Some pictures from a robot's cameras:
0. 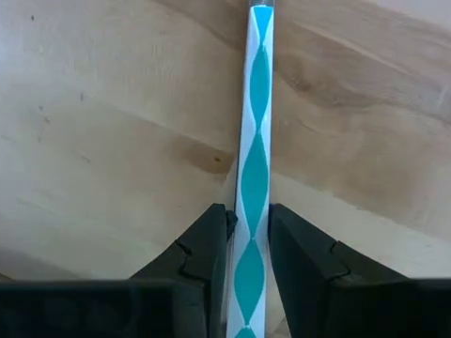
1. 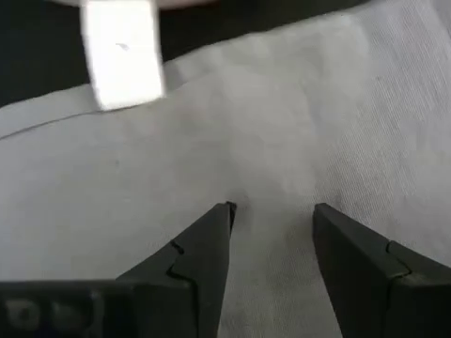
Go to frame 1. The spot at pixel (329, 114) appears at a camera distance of 0.122 m.
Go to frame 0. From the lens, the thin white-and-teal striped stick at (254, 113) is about 0.092 m away.
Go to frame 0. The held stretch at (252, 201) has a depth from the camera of 0.098 m.
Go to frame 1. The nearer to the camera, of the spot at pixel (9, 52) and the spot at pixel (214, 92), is the spot at pixel (214, 92).
